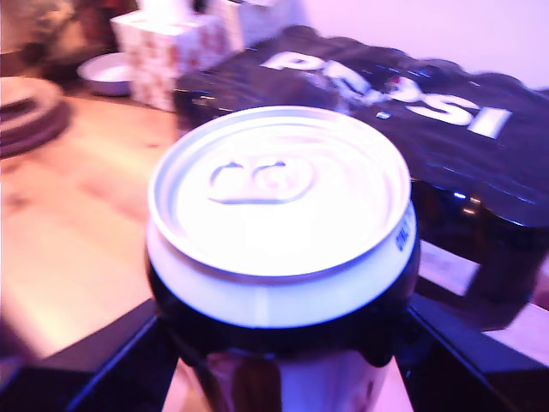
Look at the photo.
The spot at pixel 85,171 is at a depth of 496 mm.
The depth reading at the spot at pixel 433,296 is 335 mm.
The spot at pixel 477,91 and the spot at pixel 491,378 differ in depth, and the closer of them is the spot at pixel 491,378.
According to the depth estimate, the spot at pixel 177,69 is 542 mm from the camera.
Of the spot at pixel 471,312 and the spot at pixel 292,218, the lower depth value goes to the spot at pixel 292,218.
